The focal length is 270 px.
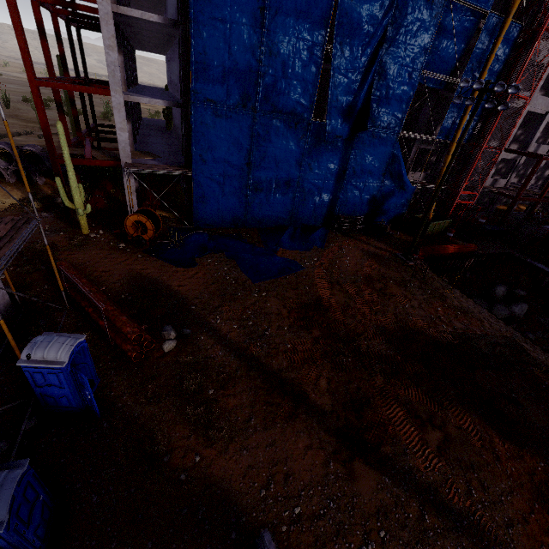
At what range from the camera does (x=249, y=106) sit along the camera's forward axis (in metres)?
17.2

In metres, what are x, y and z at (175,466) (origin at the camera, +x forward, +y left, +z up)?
(7.68, 2.77, -5.36)

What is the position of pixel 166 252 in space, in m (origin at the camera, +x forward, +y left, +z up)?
(17.00, 6.67, 1.35)

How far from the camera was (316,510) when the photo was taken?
729cm

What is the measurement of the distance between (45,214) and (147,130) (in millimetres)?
16688

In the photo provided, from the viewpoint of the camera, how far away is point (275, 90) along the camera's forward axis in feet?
56.5

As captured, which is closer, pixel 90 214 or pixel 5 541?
pixel 5 541

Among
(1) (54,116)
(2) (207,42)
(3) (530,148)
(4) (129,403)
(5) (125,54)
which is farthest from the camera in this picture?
(1) (54,116)

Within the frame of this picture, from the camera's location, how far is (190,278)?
597 inches

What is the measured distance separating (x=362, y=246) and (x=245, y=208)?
973cm

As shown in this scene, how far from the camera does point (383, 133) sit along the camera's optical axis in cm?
2134

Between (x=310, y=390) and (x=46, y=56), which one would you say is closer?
(x=310, y=390)

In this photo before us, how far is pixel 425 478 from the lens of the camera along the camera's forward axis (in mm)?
8336

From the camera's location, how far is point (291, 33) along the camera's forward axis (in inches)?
626

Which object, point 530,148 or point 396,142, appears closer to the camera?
point 396,142

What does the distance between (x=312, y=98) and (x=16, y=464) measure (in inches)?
844

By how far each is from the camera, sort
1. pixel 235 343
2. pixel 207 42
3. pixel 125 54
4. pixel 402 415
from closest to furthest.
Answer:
pixel 402 415
pixel 235 343
pixel 207 42
pixel 125 54

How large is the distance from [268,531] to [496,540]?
20.5ft

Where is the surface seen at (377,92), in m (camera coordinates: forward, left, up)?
(19.41, -7.25, 12.89)

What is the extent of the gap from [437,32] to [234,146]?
636 inches

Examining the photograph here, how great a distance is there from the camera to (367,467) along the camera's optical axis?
839cm

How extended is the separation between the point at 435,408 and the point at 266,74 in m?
19.4

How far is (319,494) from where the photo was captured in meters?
7.61
